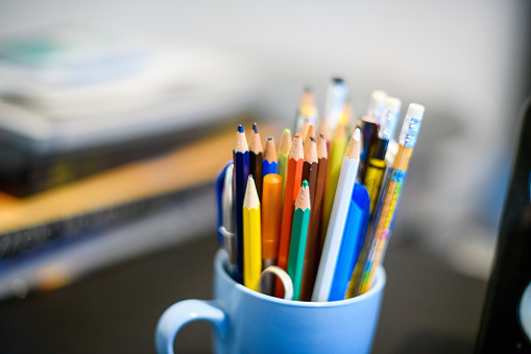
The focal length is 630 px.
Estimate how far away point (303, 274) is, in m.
0.315
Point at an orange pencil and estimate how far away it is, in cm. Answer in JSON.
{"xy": [289, 204], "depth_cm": 30.5}
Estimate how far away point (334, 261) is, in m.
0.304
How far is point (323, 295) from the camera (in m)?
0.308
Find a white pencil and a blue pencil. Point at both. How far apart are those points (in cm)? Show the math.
White pencil: pixel (337, 220), depth ≈ 29.9 cm
Blue pencil: pixel (239, 192), depth ≈ 31.0 cm
Gap across the image ≈ 4.9 cm
Depth gap = 31.0 - 29.9 = 1.1 cm
Straight-line distance = sqrt(gap across the image^2 + depth gap^2) = sqrt(4.9^2 + 1.1^2) = 5.0 cm
